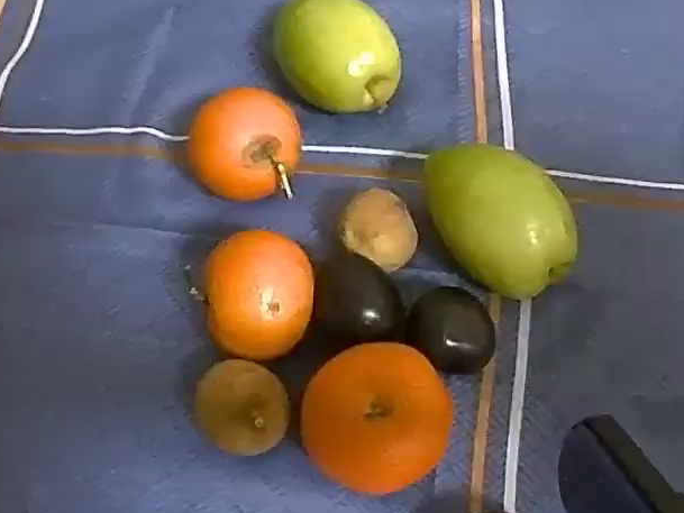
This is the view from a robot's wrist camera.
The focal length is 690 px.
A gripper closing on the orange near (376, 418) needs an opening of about 3.8 cm.
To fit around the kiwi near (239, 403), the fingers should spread 2.5 cm.
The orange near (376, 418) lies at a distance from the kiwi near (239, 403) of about 3.7 cm.
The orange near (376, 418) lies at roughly 16.0 cm from the camera.
